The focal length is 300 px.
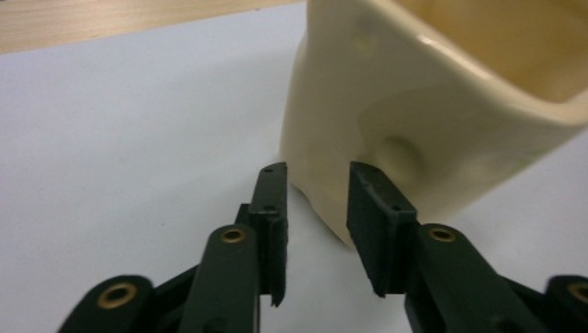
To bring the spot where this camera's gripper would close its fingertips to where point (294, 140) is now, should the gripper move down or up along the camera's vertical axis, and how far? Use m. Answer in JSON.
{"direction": "up", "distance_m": 0.020}

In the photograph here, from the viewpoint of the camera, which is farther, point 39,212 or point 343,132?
point 39,212

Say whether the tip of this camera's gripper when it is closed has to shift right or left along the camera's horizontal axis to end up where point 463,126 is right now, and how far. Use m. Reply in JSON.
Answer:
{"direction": "right", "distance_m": 0.035}

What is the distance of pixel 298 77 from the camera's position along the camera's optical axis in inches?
4.60

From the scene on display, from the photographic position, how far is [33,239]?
0.141 meters

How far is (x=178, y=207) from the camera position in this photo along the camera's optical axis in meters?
0.160

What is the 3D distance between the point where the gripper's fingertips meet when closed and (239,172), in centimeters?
7.6

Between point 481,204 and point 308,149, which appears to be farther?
point 481,204

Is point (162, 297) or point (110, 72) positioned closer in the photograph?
point (162, 297)

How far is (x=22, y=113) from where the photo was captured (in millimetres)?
176

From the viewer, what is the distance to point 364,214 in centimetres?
8.6

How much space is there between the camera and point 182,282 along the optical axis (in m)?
0.067

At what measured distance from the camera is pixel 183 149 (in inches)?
7.08

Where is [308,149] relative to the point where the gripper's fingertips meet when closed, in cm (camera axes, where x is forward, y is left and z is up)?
(1.6, 0.3, 1.5)

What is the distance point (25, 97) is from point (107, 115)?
5.0 centimetres

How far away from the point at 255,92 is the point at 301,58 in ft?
0.352

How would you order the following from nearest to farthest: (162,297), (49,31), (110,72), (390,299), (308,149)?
(162,297), (308,149), (390,299), (110,72), (49,31)

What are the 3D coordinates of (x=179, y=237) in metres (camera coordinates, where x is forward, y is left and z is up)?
(0.152, 0.058, -0.036)

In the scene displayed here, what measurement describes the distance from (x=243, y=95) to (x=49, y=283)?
0.148 metres

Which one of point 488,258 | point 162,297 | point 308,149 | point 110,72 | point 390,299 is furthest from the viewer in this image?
point 110,72

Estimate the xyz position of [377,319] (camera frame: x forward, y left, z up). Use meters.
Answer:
(0.146, -0.041, -0.075)

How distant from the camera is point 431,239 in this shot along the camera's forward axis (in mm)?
69

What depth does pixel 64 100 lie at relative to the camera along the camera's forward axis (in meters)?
0.185

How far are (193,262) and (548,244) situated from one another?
0.689ft

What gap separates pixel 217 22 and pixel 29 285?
214 millimetres

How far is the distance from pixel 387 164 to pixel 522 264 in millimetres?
149

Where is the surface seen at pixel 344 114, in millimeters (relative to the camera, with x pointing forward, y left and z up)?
(93, -15, 16)
